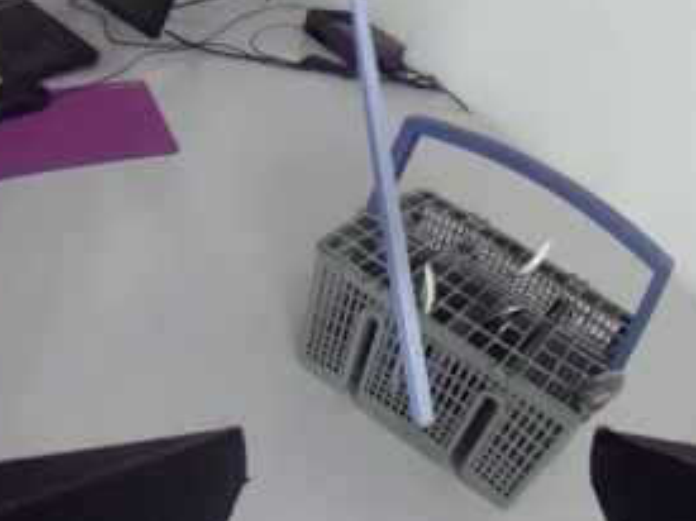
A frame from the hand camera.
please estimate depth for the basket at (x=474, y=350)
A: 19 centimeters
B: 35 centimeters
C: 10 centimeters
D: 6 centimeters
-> B: 35 centimeters
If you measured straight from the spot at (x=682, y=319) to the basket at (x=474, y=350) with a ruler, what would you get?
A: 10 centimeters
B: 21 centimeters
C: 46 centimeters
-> C: 46 centimeters
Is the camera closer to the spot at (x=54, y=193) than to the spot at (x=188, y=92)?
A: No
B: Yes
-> B: Yes
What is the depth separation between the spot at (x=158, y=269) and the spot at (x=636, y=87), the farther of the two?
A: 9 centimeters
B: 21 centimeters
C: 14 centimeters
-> B: 21 centimeters
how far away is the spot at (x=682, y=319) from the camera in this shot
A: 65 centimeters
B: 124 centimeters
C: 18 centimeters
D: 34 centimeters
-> A: 65 centimeters
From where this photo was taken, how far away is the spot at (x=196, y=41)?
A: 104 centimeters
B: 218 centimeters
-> A: 104 centimeters
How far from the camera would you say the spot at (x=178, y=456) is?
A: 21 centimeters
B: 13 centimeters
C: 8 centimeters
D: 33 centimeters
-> C: 8 centimeters
